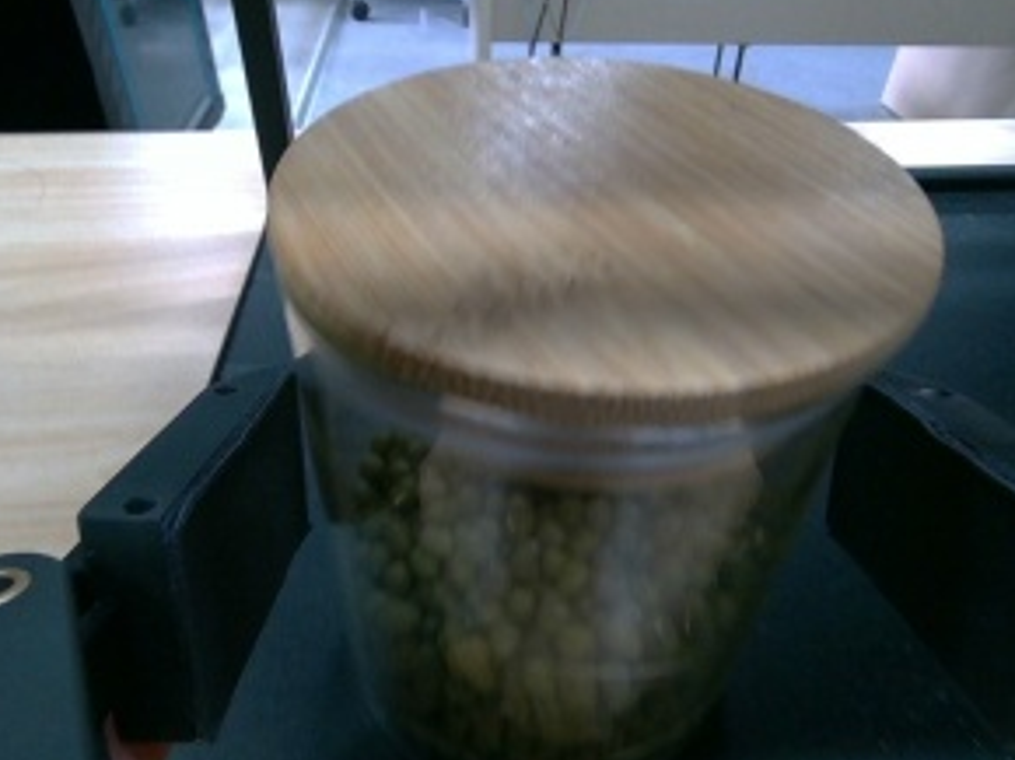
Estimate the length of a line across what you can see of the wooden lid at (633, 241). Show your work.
True span ≈ 5.5 cm
Edges: (274, 241), (939, 241)
Span in pixels = 939 - 274 = 665 px
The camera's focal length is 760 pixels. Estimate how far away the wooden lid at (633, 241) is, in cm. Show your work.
Depth = focal length × true span / span in pixels = 760 × 5.5 / 665 = 6.3 cm
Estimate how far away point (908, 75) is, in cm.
191.2
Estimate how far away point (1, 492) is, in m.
0.168
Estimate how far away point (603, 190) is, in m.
0.066
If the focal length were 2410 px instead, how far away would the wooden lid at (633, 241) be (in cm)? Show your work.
Depth = focal length × true span / span in pixels = 2410 × 5.5 / 665 = 19.9 cm
